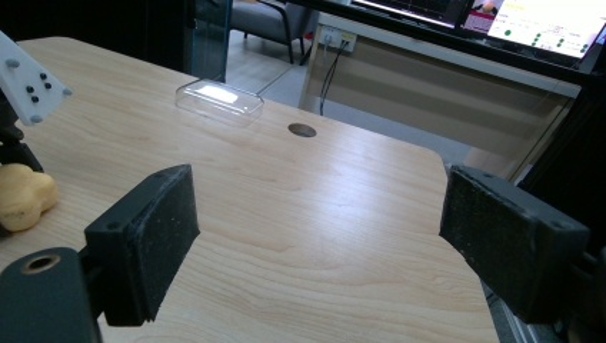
- the point at (x=585, y=105) range from camera (inches): 41.7
- farther target (the point at (x=272, y=53), the point at (x=318, y=102)): point at (x=272, y=53)
- depth at the point at (x=275, y=147) (inches): 17.6
